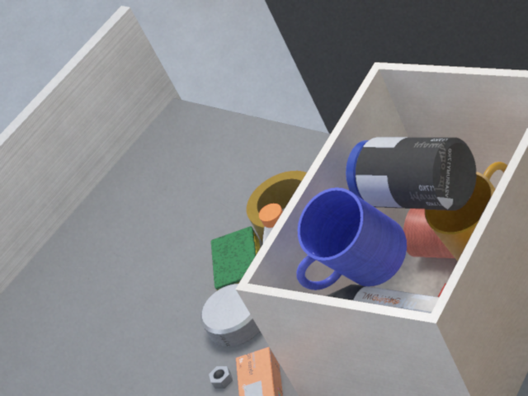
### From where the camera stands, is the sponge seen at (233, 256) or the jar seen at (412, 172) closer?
Closer: the jar

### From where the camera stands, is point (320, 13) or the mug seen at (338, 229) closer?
Closer: the mug seen at (338, 229)

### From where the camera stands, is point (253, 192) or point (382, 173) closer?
Closer: point (382, 173)

